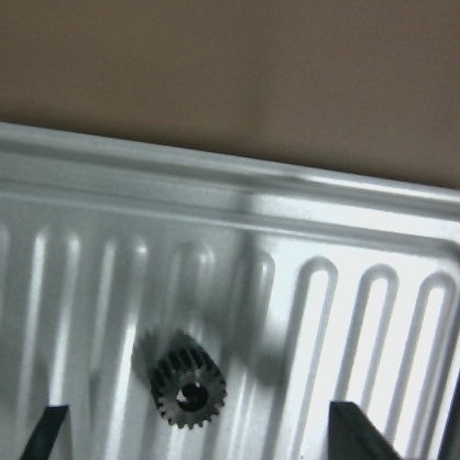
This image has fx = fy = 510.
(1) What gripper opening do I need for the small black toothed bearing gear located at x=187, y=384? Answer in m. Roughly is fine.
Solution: 0.02 m
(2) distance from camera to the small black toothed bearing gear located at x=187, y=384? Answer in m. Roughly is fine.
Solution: 0.16 m
